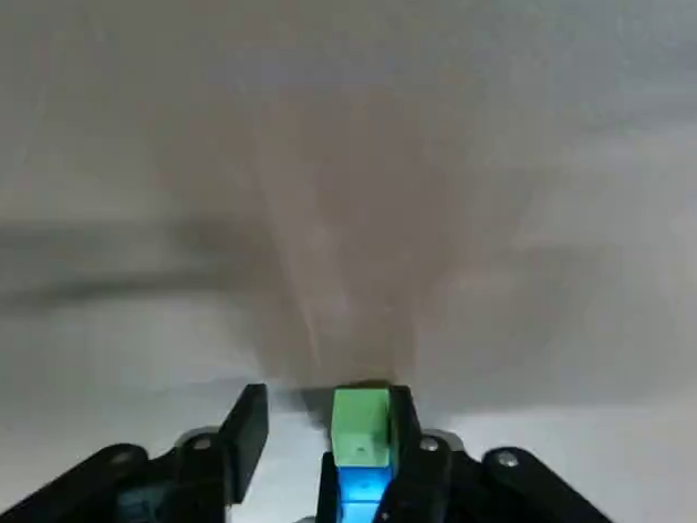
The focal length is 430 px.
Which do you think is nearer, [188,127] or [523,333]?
[188,127]

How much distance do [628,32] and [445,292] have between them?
8.3cm

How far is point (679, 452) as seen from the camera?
164 mm

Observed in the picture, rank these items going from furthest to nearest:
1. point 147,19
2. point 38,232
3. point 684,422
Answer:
1. point 684,422
2. point 38,232
3. point 147,19

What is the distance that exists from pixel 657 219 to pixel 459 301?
6.2 centimetres

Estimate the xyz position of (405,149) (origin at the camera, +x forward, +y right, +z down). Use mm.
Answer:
(119, 16, -31)

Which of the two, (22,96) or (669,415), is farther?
(669,415)

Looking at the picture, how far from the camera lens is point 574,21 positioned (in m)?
0.104

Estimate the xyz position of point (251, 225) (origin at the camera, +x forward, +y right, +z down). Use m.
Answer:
(0.132, -0.030, -0.011)

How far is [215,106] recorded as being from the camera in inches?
4.61

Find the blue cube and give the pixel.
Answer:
[359,490]

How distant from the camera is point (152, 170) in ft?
0.413

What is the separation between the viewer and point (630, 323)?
0.140 metres

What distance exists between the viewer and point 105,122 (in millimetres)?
120

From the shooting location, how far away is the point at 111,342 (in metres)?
0.155

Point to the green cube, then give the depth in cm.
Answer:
(361, 425), 14.0 cm

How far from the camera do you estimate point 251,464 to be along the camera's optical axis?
0.124m

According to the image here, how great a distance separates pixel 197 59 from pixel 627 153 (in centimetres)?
11.8

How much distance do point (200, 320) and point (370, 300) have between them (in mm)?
59
